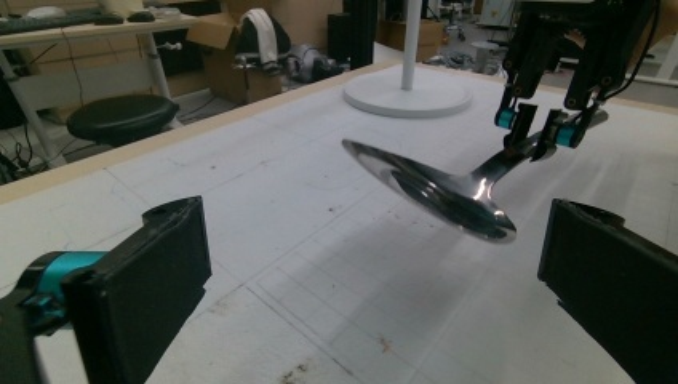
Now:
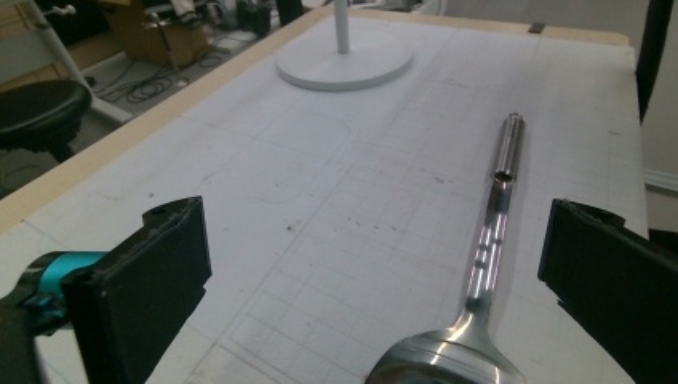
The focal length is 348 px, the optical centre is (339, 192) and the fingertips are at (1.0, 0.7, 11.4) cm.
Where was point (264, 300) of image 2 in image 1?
[296, 260]
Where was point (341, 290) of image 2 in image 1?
[370, 265]
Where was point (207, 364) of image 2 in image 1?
[231, 299]
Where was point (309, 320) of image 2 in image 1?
[335, 284]
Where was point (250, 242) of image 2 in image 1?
[292, 214]
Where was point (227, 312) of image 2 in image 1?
[259, 263]
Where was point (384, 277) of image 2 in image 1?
[415, 262]
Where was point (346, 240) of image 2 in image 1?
[383, 227]
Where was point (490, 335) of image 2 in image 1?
[516, 329]
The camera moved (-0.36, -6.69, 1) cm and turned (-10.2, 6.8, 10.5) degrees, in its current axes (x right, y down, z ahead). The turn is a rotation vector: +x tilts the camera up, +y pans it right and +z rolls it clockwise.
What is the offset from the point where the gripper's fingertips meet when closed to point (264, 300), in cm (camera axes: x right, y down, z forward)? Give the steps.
In image 1: (296, 260)
Lens distortion: small
Corrected for the turn = (296, 260) rotated by (10.2, -6.8, -10.5) degrees = (262, 209)
Parallax in y = 209 - 300 = -91 px
Pixels from centre = 209 - 192 = 17 px
Depth = (focal length × move down - pixels from centre × move ahead) / parallax = (348 × (-6.69) - 17 × 1) / (-91) = (-2328.12 - 17) / (-91) = -2345.12 / (-91) = 25.8 cm
Right of the camera = (x - centre x) × depth / focal length = (264 - 339) × 25.8 / 348 = -5.6 cm
Down from the camera = (y - centre y) × depth / focal length = (300 - 192) × 25.8 / 348 = 8.0 cm
Offset = (right, down, depth) - fingertips = (-5.6, 8.0, 25.8) - (1.0, 0.7, 11.4) = (-6.6, 7.3, 14.4) cm
Between the fingers? no
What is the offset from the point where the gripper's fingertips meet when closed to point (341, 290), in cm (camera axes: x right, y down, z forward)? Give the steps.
In image 1: (370, 265)
Lens distortion: small
Corrected for the turn = (370, 265) rotated by (10.2, -6.8, -10.5) degrees = (335, 199)
Parallax in y = 199 - 290 = -91 px
Pixels from centre = 199 - 192 = 7 px
Depth = (focal length × move down - pixels from centre × move ahead) / parallax = (348 × (-6.69) - 7 × 1) / (-91) = (-2328.12 - 7) / (-91) = -2335.12 / (-91) = 25.7 cm
Right of the camera = (x - centre x) × depth / focal length = (341 - 339) × 25.7 / 348 = 0.1 cm
Down from the camera = (y - centre y) × depth / focal length = (290 - 192) × 25.7 / 348 = 7.2 cm
Offset = (right, down, depth) - fingertips = (0.1, 7.2, 25.7) - (1.0, 0.7, 11.4) = (-0.9, 6.5, 14.3) cm
Between the fingers? no
